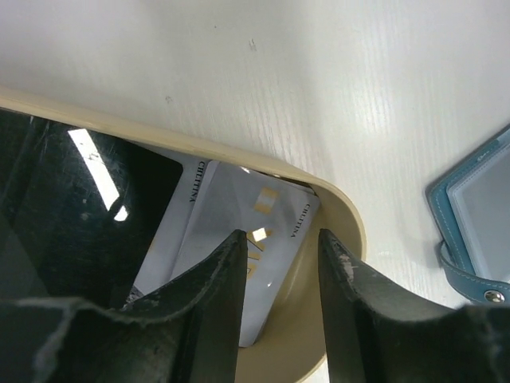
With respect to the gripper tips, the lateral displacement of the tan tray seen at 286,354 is 0.002 m right.
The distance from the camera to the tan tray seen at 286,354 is 0.160 m.
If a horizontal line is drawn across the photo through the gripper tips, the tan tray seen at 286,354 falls below it.
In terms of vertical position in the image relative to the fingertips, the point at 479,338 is further down.
